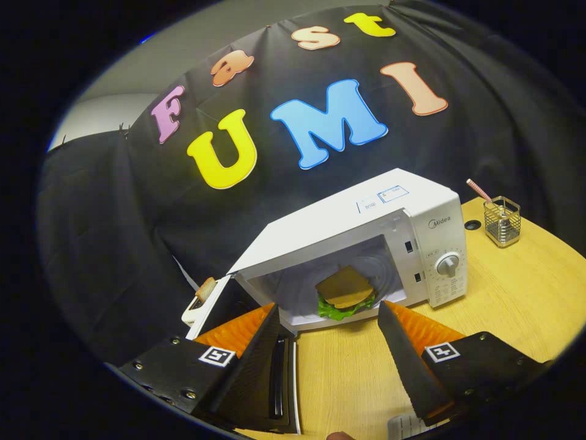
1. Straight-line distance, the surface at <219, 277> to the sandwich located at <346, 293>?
81 cm
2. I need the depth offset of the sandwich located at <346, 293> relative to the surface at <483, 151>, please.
Just about -9 cm.
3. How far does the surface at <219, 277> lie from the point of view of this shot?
I'd estimate 97 cm.
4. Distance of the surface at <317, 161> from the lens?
That's 68 cm.
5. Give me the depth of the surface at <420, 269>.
Depth: 27 cm.
